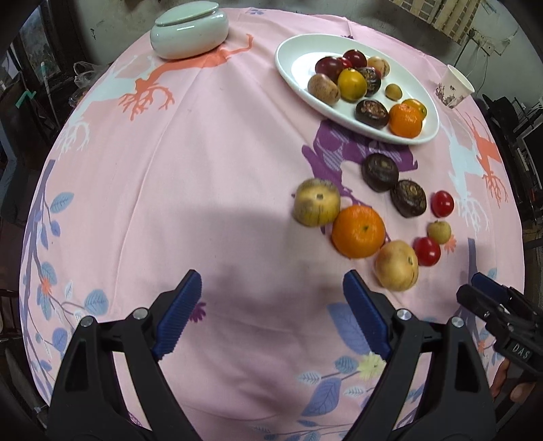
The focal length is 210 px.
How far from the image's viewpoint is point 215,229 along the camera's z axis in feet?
0.571

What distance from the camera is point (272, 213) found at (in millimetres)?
182

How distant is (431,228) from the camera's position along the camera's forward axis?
182 mm

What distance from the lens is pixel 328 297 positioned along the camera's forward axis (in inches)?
6.45

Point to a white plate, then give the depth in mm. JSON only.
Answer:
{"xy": [295, 73], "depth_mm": 233}

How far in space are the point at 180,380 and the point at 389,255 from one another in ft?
0.692

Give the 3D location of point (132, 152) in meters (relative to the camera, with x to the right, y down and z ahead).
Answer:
(-0.154, -0.070, 0.187)

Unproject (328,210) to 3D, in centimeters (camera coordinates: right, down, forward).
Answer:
(4.4, -0.4, 15.9)

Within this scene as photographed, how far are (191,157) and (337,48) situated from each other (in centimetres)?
31.3

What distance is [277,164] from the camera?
19.7 centimetres

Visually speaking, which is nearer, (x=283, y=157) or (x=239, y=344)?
(x=239, y=344)

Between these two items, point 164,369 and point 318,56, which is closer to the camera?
point 164,369

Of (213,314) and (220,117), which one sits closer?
(213,314)

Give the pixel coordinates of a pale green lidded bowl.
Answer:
(189,29)

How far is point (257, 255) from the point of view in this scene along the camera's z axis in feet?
0.560

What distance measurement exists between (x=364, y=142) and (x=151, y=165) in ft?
0.773

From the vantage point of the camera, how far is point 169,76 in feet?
0.758

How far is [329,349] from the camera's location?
0.149 meters

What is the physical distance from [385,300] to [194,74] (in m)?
0.328
